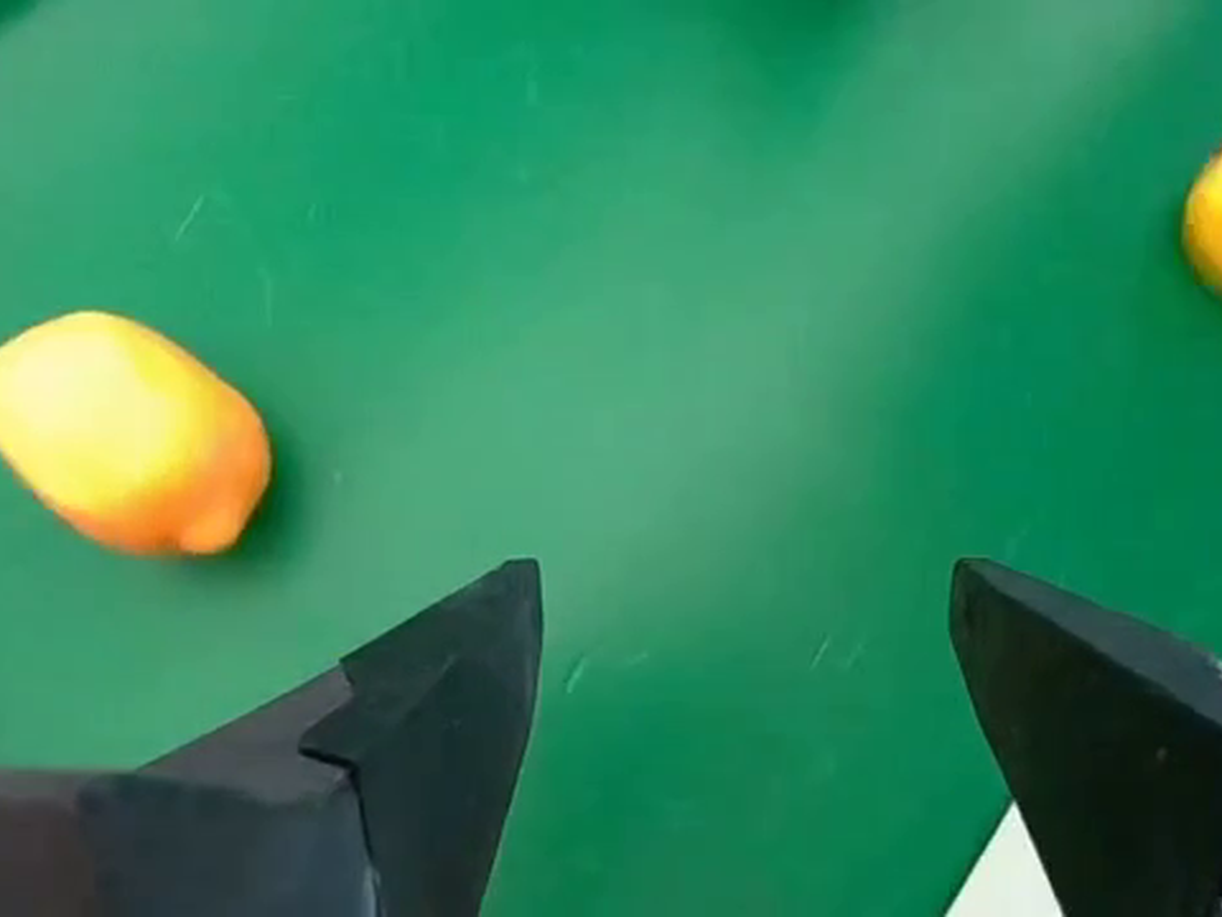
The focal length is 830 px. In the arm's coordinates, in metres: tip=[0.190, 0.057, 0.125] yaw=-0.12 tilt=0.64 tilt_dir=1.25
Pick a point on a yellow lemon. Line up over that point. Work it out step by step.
Yellow lemon: at (131, 436)
Spot straight below the gripper: (641, 660)
Gap right in the image ≈ -0.126 m
Gap up in the image ≈ 0.048 m
Image right, in the arm's axes = (cos(yaw), sin(yaw)) = (cos(-0.12), sin(-0.12)) = (0.993, -0.120)
Image up, in the arm's axes = (-sin(yaw), cos(yaw)) = (0.120, 0.993)
Move = gap right × image right + gap up × image up = -0.126 × (0.993, -0.120) + 0.048 × (0.120, 0.993) = (-0.119, 0.063) m
Target = tip + move = (0.190, 0.057) + (-0.119, 0.063) = (0.071, 0.120) m
Length of the move = √((-0.119)² + 0.063²) = 0.135 m
Lined up before moving (within 0.02 m)? 0.135 ≥ 0.02, so no
